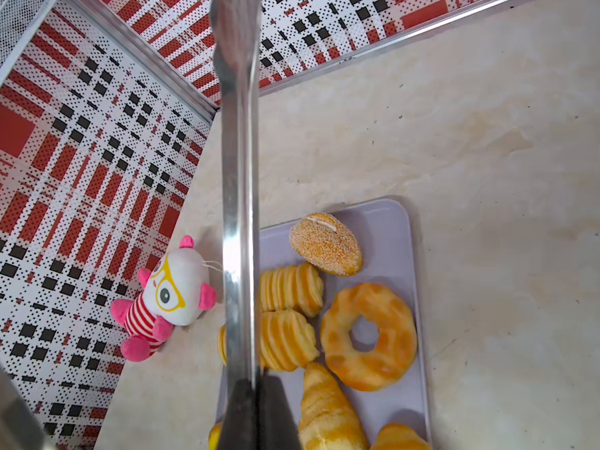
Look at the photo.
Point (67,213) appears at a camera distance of 60.3cm.
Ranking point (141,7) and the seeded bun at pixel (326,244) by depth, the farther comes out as point (141,7).
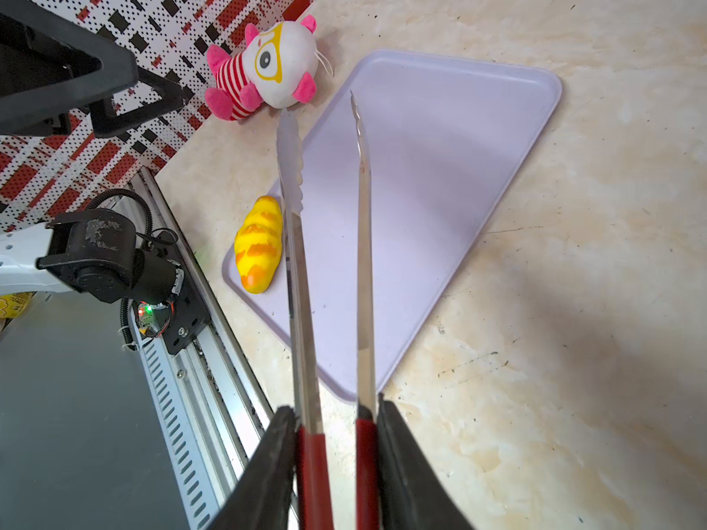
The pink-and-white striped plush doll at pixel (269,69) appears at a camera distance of 41.1cm.
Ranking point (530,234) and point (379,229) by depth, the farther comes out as point (379,229).
